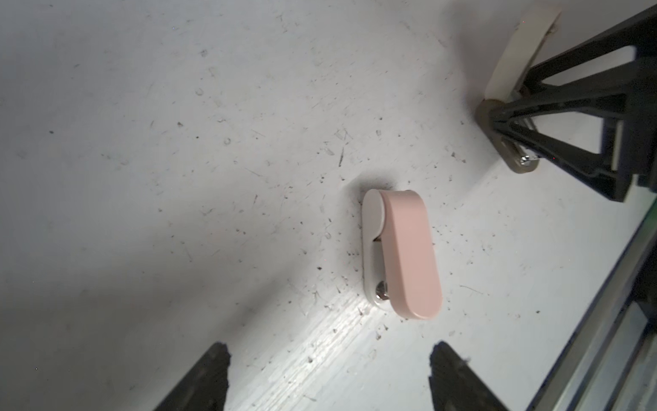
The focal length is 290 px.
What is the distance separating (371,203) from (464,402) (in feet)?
0.337

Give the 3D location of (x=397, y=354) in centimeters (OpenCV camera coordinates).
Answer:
(4.2, 8.3, 17.8)

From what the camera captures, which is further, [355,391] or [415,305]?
[355,391]

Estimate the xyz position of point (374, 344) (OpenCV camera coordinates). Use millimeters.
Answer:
(27, 76, 174)

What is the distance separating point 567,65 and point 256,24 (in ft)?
0.639

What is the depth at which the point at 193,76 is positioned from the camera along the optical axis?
154 millimetres

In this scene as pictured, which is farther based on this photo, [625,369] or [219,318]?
[625,369]

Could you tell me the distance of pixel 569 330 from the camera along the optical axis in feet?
0.741

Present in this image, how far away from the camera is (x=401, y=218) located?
5.89 inches

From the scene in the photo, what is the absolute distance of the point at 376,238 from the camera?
0.540 ft

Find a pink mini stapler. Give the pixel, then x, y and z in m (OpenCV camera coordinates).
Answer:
(407,253), at (0.039, 0.022, 0.145)

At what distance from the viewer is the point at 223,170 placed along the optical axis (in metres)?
0.155

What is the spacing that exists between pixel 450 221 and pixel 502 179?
2.30 inches

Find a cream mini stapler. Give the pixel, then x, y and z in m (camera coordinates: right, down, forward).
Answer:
(518, 57), at (0.112, -0.082, 0.166)

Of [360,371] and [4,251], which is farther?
[360,371]

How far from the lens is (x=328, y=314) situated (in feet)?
0.547

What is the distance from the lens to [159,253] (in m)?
0.143

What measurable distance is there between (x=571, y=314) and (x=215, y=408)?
0.263m

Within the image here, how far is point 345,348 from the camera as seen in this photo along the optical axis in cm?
16.8
